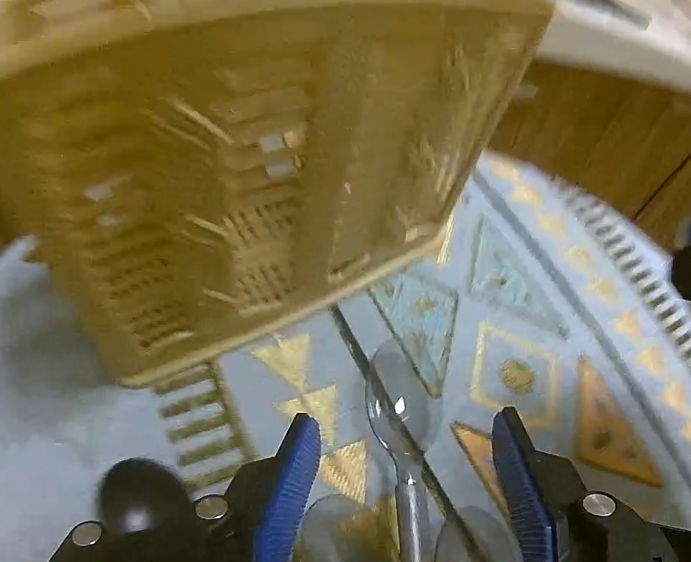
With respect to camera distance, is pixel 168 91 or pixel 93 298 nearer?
pixel 168 91

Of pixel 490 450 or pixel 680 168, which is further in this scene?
pixel 680 168

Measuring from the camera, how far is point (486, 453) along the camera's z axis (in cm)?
16.2

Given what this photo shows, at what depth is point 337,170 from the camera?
129 mm

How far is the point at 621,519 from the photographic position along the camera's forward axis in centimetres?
6.0

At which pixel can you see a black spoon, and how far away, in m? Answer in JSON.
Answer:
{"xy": [132, 500], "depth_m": 0.121}

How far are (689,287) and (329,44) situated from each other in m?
0.124

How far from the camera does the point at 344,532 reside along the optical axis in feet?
0.452

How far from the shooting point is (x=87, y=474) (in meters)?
0.135

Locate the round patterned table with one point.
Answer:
[0,411]

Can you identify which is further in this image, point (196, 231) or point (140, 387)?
point (140, 387)

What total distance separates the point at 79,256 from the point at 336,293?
0.114m

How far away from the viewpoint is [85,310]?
0.391 feet

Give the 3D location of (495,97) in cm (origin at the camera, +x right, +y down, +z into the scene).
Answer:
(5.3, -6.8, 14.6)

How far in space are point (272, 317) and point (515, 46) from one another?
0.137m

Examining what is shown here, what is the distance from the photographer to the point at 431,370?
18.1cm

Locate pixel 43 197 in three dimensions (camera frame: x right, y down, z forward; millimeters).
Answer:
(-69, -20, 82)

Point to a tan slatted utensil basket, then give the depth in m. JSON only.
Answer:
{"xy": [258, 140], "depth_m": 0.104}

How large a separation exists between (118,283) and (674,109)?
0.738 metres

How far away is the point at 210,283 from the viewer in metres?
0.140
